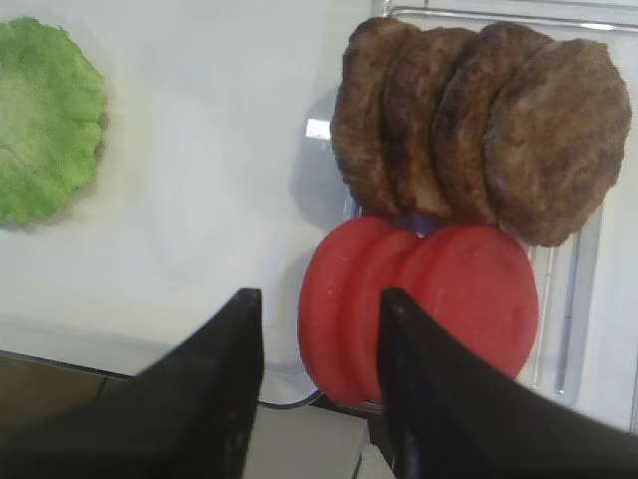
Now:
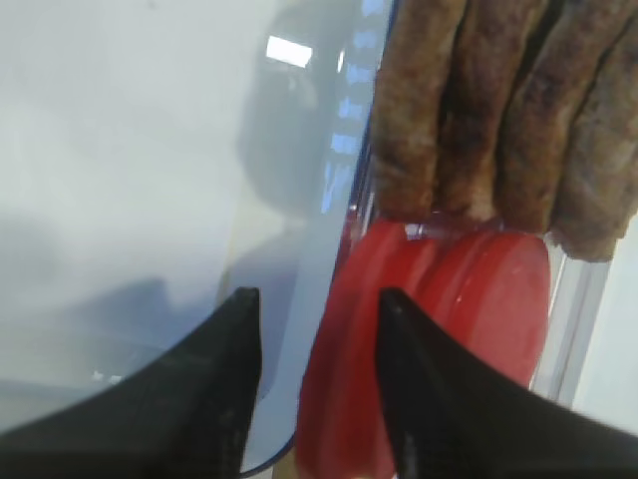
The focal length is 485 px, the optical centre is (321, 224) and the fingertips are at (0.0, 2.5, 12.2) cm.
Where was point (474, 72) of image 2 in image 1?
[391, 116]
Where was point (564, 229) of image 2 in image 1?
[505, 217]
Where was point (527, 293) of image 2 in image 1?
[496, 272]
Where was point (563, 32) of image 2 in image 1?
[453, 84]
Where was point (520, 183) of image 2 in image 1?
[451, 183]
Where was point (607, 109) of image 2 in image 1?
[497, 128]
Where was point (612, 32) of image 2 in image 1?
[491, 81]
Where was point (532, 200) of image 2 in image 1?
[464, 194]
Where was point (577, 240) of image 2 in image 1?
[518, 226]
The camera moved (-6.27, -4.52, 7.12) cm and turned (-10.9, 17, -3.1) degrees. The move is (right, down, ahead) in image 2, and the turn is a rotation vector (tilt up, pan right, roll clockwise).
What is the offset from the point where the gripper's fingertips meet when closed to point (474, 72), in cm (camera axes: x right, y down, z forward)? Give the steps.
Same point in image 1: (391, 116)
Lens distortion: small
Without the rotation = (391, 116) rotated by (10.9, -17, 3.1) degrees = (254, 13)
Disparity in x = 254 - 474 = -220 px
Pixels from centre = 254 - 321 = -67 px
Depth = (focal length * move right - pixels from centre * move ahead) / disparity = (485 * (-6.27) - (-67) * 7.12) / (-220) = (-3040.95 - (-477.04)) / (-220) = -2563.91 / (-220) = 11.7 cm
Right of the camera = (x - centre x) * depth / focal length = (474 - 321) * 11.7 / 485 = 3.7 cm
Down from the camera = (y - centre y) * depth / focal length = (72 - 224) * 11.7 / 485 = -3.7 cm
Offset = (right, down, depth) - fingertips = (3.7, -3.7, 11.7) - (0.0, 2.5, 12.2) = (3.7, -6.2, -0.5) cm
Between the fingers? no
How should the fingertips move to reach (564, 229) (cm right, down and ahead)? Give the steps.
Same point in image 1: (505, 217)
Lens distortion: small
Without the rotation = (505, 217) rotated by (10.9, -17, 3.1) degrees = (357, 132)
Disparity in x = 357 - 564 = -207 px
Pixels from centre = 357 - 321 = 36 px
Depth = (focal length * move right - pixels from centre * move ahead) / disparity = (485 * (-6.27) - 36 * 7.12) / (-207) = (-3040.95 - 256.32) / (-207) = -3297.27 / (-207) = 15.9 cm
Right of the camera = (x - centre x) * depth / focal length = (564 - 321) * 15.9 / 485 = 8.0 cm
Down from the camera = (y - centre y) * depth / focal length = (229 - 224) * 15.9 / 485 = 0.2 cm
Offset = (right, down, depth) - fingertips = (8.0, 0.2, 15.9) - (0.0, 2.5, 12.2) = (8.0, -2.3, 3.7) cm
Between the fingers? no
